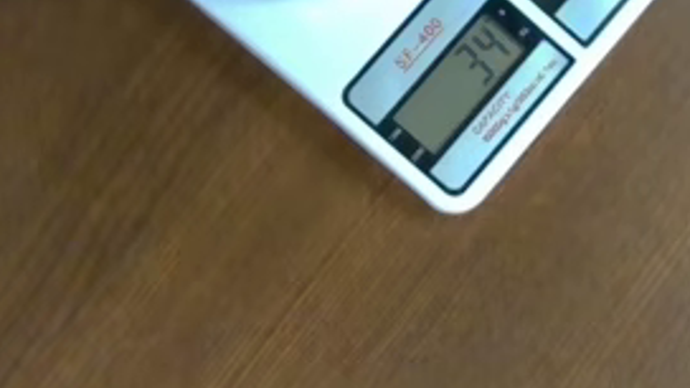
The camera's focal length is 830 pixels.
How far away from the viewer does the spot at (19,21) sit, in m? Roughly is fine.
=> 0.34
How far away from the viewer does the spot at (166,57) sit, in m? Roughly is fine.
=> 0.33
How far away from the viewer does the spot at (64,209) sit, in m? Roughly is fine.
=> 0.32
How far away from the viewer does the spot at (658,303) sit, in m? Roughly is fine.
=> 0.29
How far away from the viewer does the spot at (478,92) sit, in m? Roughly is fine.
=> 0.29
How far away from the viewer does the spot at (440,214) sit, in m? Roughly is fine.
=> 0.31
